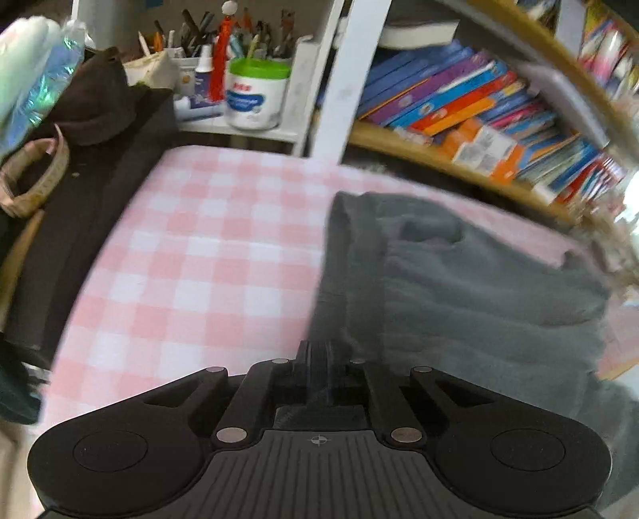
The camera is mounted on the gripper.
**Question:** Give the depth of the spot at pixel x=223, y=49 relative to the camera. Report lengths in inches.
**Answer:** 10.5

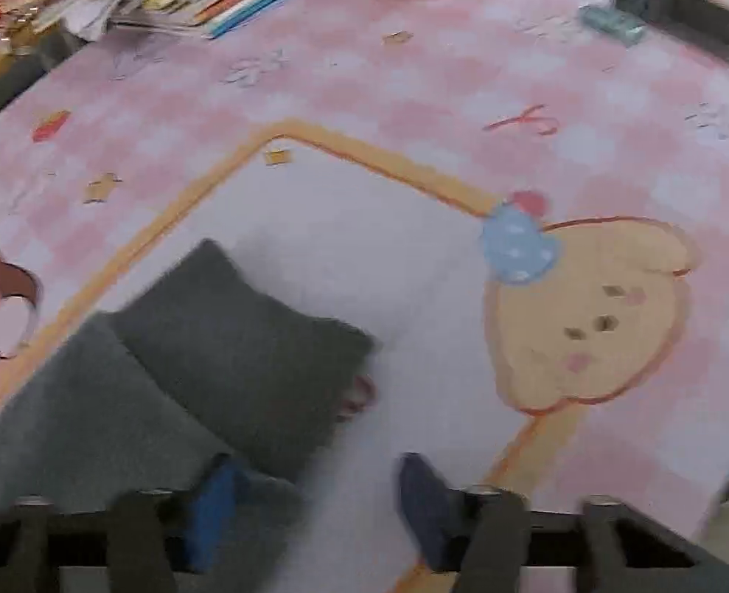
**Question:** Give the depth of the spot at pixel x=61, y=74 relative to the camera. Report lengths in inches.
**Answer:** 16.7

